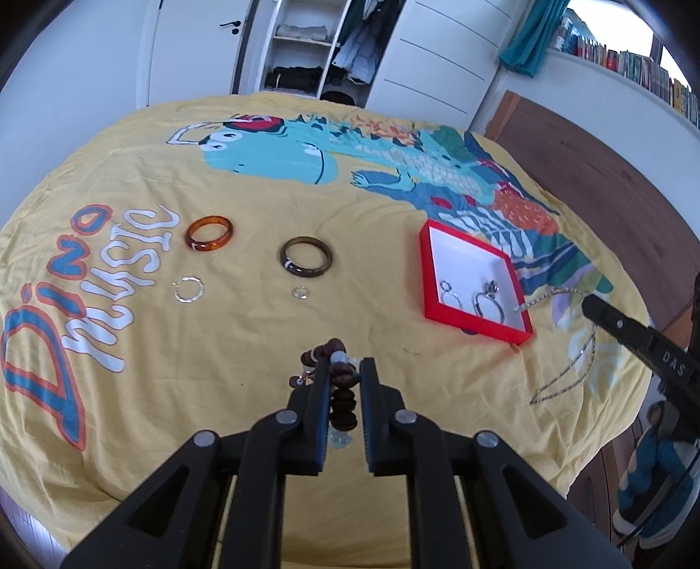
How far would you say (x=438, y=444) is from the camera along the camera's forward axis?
0.211ft

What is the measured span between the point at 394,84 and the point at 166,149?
1357 millimetres

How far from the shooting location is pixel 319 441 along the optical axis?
0.223 ft

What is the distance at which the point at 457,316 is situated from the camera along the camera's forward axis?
1.160ft

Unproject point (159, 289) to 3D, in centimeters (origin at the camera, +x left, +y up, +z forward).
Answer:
(23.0, 0.7, 27.3)

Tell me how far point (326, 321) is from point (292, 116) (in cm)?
79.7

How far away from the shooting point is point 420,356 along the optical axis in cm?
32.4

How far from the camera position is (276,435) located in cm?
6.6

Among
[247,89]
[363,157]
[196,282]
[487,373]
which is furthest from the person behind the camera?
[247,89]

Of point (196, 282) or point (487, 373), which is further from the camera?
point (487, 373)

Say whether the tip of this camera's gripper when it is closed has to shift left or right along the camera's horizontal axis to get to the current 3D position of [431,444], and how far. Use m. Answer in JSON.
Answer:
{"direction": "right", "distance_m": 0.024}

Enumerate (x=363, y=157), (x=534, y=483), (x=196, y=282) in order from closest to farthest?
(x=534, y=483) < (x=196, y=282) < (x=363, y=157)

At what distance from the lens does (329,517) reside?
0.590ft

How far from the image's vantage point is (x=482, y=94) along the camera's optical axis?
1249 millimetres

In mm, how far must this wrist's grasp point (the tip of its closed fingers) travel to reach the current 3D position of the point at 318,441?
63

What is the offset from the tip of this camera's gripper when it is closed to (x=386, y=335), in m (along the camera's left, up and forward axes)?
(-0.051, -0.016, 0.202)

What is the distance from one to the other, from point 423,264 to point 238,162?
1.422 ft

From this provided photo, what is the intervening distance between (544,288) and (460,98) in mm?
1495

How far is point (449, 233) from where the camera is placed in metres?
0.482

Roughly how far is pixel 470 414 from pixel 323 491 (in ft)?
0.649

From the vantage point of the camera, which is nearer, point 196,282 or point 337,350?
point 337,350

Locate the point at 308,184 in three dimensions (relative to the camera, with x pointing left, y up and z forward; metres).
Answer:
(0.074, 0.217, 0.496)

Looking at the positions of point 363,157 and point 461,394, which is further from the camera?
point 363,157

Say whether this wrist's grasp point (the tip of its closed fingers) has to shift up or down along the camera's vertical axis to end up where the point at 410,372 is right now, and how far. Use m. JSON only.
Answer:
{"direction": "down", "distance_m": 0.057}

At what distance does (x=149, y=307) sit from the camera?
0.252 meters

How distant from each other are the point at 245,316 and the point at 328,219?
22.8 cm

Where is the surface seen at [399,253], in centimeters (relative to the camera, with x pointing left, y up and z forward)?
(-8.9, 7.0, 43.9)
